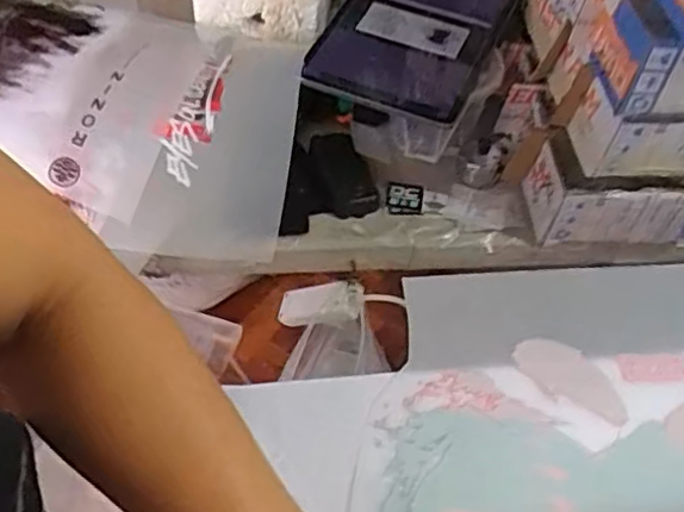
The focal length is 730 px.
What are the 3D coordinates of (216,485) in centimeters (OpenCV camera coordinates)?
(-5.9, 10.7, 33.6)

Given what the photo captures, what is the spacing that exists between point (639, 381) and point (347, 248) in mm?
317

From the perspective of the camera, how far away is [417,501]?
0.432 metres

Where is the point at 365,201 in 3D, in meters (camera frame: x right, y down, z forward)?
(0.024, -0.055, 0.752)

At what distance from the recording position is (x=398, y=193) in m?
0.765

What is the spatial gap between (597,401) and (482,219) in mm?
299

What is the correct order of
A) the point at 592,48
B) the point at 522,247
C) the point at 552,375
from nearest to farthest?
1. the point at 552,375
2. the point at 592,48
3. the point at 522,247

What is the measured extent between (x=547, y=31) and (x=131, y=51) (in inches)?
17.34

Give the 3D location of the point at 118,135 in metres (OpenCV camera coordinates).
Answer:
(-0.208, -0.112, 0.678)

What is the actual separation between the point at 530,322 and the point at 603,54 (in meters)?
0.260

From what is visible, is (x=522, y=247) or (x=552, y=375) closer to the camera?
(x=552, y=375)

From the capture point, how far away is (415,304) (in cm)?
51.8

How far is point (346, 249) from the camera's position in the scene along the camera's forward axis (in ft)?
2.383

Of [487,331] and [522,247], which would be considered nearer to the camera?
[487,331]

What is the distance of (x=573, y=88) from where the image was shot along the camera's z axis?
0.701 metres

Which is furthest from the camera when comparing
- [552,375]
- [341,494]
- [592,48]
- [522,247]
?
[522,247]

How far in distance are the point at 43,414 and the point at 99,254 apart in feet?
0.256

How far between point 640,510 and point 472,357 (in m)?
0.138

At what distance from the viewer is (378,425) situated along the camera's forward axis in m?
0.461

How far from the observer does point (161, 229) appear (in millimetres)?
672

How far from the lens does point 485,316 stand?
0.517 metres

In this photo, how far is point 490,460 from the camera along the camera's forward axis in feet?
1.480

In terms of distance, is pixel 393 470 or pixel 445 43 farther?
pixel 445 43
